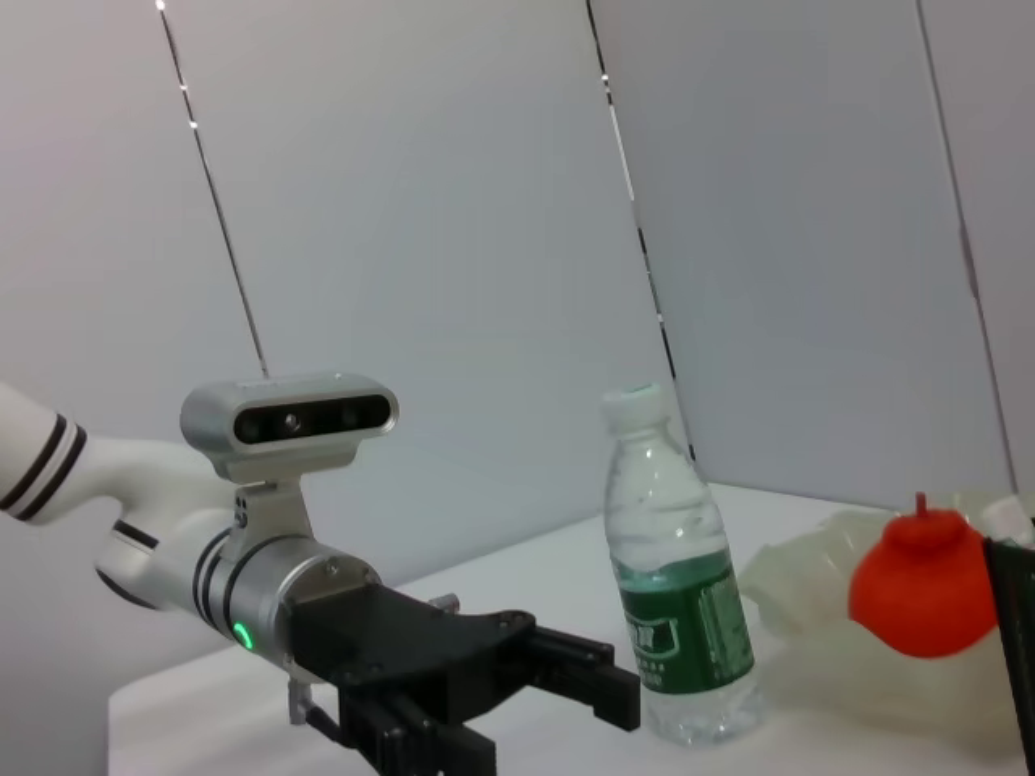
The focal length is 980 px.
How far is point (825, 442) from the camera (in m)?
0.850
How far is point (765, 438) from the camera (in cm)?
92.9
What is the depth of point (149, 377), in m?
0.850
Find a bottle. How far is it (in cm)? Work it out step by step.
Location: (671, 582)
Endpoints: (635, 390), (711, 741)
Apparent size = sqrt((711 - 635)^2 + (741 - 390)^2) = 359 px
True size ≈ 18.0 cm
Distance = focal length * true size / apparent size = 980 * 18.0 / 359 = 49.1 cm
